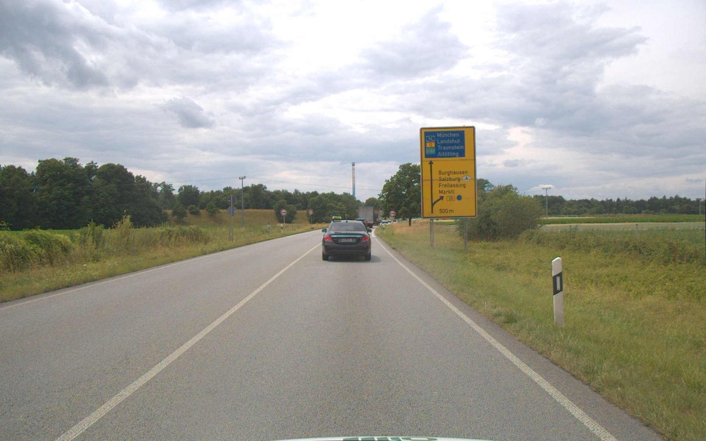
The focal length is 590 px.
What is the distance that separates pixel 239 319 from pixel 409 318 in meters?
2.67

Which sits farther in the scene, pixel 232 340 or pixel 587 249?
pixel 587 249

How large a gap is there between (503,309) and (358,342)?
2895 mm

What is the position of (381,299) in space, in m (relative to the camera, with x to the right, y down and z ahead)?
(0.45, 1.53, 11.53)

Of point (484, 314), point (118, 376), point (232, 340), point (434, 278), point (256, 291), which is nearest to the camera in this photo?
point (118, 376)

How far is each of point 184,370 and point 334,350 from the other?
1832 millimetres

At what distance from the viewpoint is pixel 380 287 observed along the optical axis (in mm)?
13578

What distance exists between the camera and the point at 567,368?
6.22 m

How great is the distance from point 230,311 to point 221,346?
9.30 ft

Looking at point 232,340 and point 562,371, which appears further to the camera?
point 232,340

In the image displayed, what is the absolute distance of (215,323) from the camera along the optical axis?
351 inches

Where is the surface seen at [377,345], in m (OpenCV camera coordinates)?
(0.23, 1.53, 7.40)

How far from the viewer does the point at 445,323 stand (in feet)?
29.5

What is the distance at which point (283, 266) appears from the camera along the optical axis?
64.7 feet

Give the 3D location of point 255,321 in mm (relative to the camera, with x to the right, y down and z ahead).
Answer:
(-1582, 1518, 9054)

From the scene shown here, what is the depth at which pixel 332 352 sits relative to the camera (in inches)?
271

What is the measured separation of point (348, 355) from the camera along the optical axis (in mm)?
6784

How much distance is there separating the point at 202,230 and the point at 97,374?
3829 centimetres

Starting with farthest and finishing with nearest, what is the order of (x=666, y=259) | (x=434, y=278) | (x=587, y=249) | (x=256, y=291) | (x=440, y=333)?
(x=587, y=249)
(x=666, y=259)
(x=434, y=278)
(x=256, y=291)
(x=440, y=333)

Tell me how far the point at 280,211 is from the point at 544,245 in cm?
4061

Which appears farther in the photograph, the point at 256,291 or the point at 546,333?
the point at 256,291

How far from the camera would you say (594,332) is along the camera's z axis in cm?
835

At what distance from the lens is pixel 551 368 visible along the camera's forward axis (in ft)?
20.4
